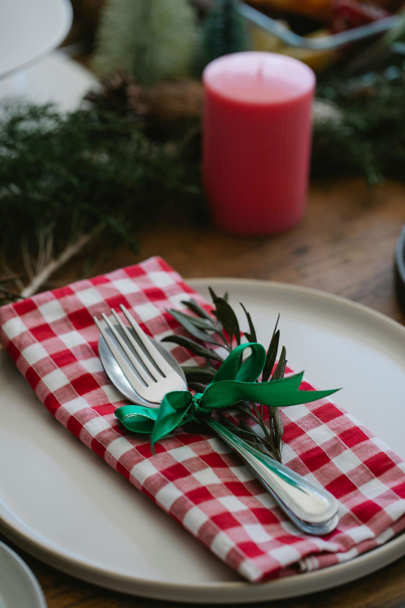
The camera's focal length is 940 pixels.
length (the ribbon tail at x=260, y=393): 66 mm
the green satin ribbon measured width: 18 mm
nearer of the pine cone at x=120, y=96 and the silver fork: the silver fork
the pink pillar candle grasp width: 76 mm
the green leaf sprig observed depth: 539 mm
the ribbon tail at x=260, y=393 observed depth: 463 mm
